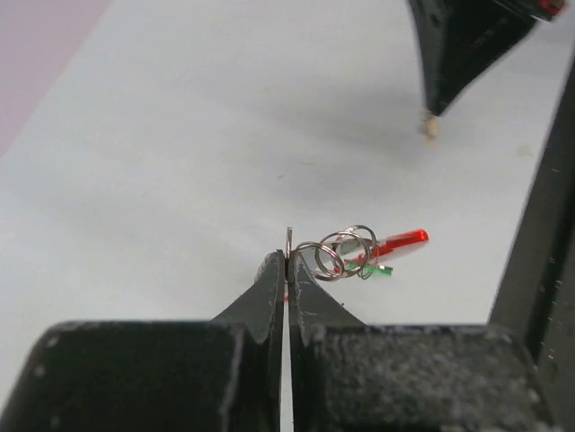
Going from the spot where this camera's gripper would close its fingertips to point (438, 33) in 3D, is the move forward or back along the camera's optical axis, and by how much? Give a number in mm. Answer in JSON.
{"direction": "forward", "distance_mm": 80}

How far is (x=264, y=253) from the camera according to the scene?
38.2 centimetres

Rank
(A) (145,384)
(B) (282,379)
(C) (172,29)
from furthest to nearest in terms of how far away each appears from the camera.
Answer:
(C) (172,29) > (B) (282,379) > (A) (145,384)

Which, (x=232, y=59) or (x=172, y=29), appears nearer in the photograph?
(x=232, y=59)

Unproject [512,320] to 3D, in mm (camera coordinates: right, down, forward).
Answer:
(197, 90, 308)

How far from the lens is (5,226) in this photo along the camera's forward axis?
0.468 meters

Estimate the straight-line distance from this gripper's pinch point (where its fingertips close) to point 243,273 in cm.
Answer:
23.9

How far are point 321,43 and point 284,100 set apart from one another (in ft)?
0.316

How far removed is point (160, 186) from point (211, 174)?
0.069m

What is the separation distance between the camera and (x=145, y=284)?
40.1 centimetres

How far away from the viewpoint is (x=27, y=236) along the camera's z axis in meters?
0.458

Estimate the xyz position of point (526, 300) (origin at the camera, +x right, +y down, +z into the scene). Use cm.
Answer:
(21.2, 7.3, 31.1)

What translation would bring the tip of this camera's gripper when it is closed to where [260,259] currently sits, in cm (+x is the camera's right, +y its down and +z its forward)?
(-3.1, 2.7, 23.2)

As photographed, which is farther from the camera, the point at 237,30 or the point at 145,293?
the point at 237,30

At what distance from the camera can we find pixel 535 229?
0.328 metres

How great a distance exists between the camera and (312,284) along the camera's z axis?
0.106 metres

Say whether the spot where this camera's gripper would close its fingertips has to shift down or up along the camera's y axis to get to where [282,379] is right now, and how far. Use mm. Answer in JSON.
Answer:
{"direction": "down", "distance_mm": 20}

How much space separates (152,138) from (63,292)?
0.221 meters

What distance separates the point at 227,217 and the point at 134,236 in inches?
4.76

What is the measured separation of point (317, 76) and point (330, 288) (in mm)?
269

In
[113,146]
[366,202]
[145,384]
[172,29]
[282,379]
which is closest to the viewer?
[145,384]

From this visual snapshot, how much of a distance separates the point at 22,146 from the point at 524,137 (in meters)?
0.646

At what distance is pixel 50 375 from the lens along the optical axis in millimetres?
32

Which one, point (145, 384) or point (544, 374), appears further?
point (544, 374)

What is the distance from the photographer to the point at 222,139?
447 mm

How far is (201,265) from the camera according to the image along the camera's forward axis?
394 millimetres

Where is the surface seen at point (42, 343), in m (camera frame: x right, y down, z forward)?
(-0.024, 0.012, 0.034)
